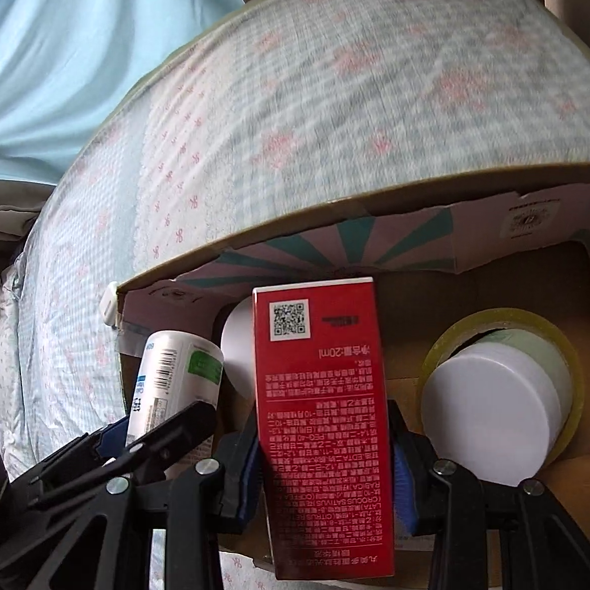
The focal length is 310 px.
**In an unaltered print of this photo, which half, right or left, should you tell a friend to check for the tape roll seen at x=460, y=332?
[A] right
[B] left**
A

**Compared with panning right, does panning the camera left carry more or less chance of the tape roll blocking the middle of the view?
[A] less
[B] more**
A

